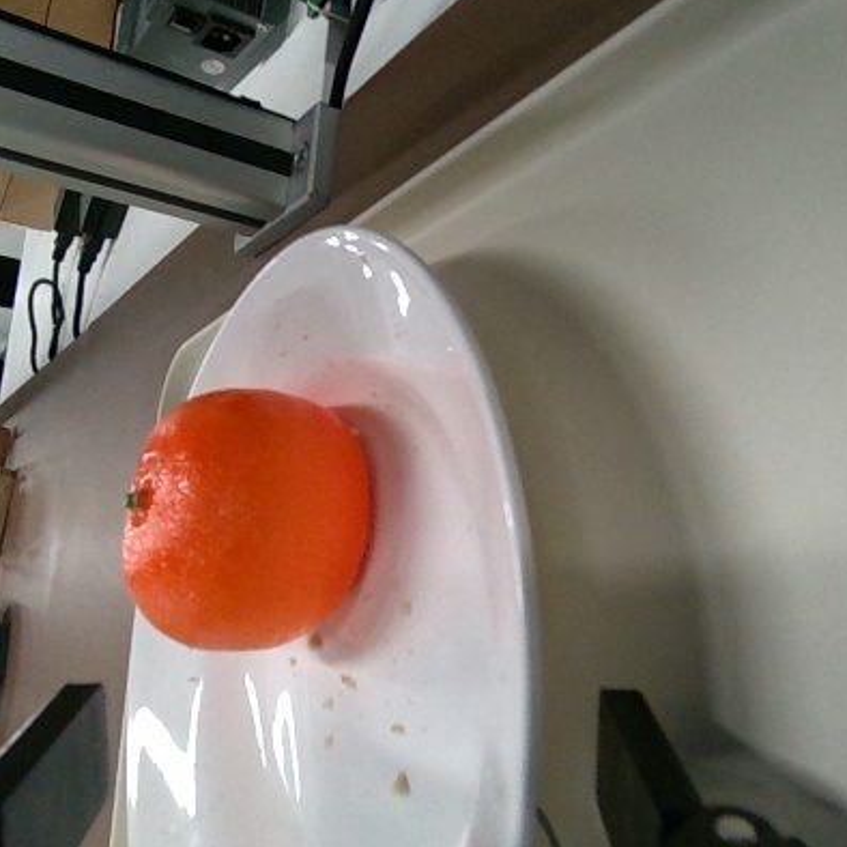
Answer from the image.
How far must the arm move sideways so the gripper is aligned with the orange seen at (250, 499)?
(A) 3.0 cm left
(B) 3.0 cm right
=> A
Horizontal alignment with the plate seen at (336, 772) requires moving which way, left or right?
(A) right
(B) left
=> B
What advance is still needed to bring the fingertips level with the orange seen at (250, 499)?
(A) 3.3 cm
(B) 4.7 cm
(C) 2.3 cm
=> B
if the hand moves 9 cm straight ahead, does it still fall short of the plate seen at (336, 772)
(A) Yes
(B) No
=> B
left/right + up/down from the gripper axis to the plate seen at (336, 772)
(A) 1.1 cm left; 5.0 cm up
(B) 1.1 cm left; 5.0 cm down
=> B
